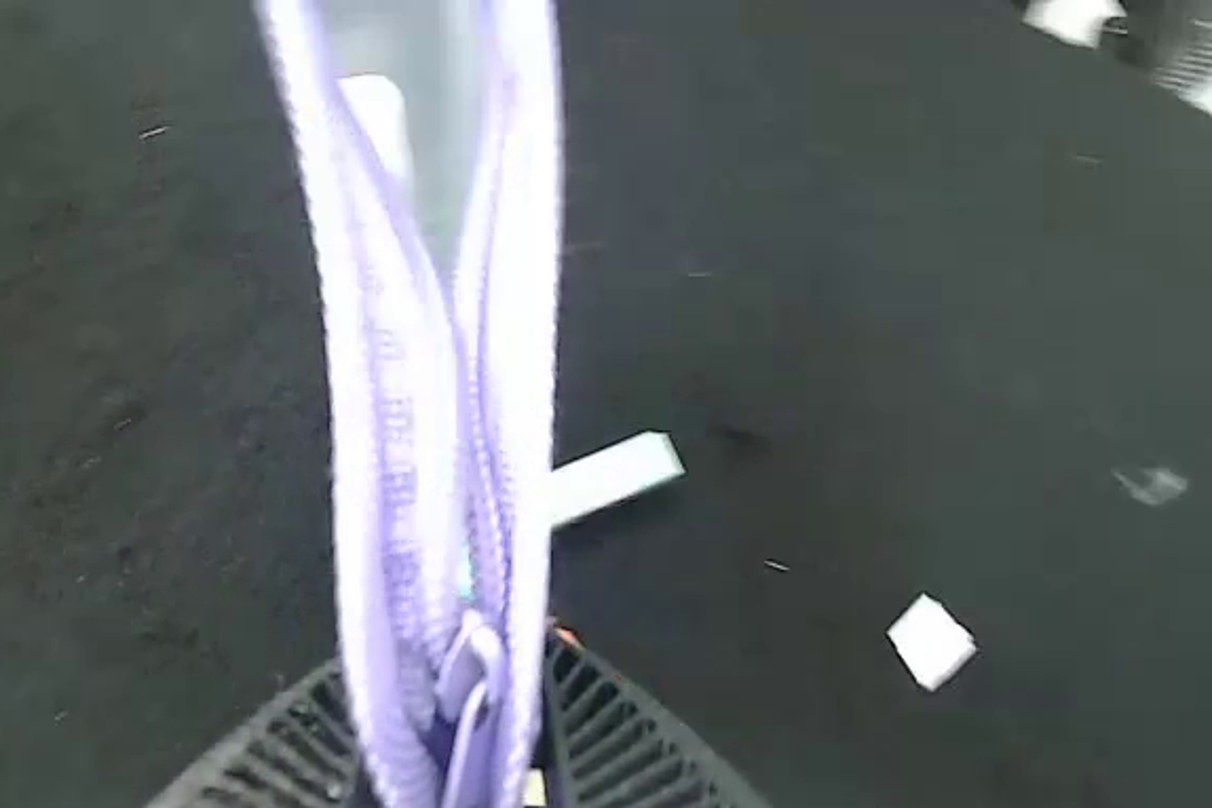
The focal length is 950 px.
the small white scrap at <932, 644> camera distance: 32.3 centimeters
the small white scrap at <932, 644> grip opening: 2.5 centimeters
